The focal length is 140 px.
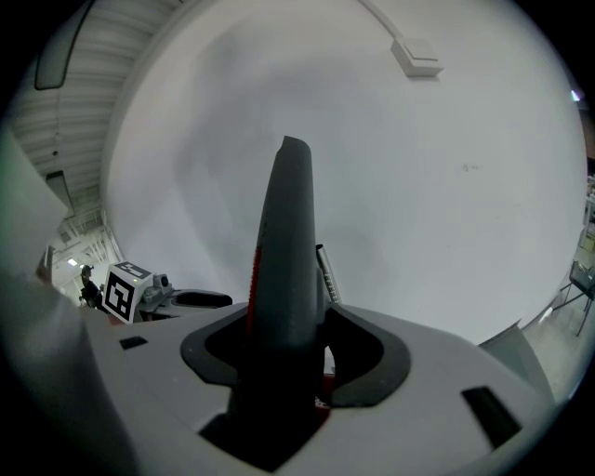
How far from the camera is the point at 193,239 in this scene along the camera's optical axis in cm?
48.8

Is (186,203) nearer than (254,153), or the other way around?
(254,153)

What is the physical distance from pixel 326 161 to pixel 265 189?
16.1 centimetres

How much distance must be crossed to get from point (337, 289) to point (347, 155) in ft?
1.147

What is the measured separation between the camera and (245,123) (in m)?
0.277

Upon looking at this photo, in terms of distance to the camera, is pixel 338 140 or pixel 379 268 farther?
pixel 379 268

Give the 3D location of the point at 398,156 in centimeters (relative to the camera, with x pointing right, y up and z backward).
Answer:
(21.0, 16.8, -23.0)

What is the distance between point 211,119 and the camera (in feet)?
0.943

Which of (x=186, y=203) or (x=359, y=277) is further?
(x=186, y=203)

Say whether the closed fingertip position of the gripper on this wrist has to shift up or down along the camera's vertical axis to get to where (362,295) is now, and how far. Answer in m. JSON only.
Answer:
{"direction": "down", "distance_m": 0.122}

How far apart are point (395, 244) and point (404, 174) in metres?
0.163

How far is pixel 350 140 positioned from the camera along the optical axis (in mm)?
247

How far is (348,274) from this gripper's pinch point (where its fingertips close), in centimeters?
30.6

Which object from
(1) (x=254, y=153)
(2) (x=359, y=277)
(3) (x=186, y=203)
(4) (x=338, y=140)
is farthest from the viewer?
(3) (x=186, y=203)

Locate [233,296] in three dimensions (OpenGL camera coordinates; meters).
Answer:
(-0.279, -0.260, -0.560)

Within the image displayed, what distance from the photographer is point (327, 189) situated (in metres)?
0.300

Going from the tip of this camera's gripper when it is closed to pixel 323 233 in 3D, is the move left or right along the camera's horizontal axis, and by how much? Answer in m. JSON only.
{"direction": "right", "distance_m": 0.071}

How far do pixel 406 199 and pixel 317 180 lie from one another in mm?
205

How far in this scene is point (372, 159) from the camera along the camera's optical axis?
0.249 meters

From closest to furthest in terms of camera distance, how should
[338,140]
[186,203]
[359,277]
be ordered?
[338,140] → [359,277] → [186,203]

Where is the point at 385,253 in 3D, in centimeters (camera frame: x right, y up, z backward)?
(22.2, -4.1, -31.8)

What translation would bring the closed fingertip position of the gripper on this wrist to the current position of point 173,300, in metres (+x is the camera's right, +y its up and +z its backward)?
(-0.186, -0.046, -0.058)

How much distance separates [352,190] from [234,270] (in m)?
0.463

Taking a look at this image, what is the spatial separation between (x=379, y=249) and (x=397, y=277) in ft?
0.356

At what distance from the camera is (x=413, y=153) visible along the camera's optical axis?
217 millimetres

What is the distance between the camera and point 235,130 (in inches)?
11.41

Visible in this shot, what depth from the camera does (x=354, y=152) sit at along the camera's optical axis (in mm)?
254
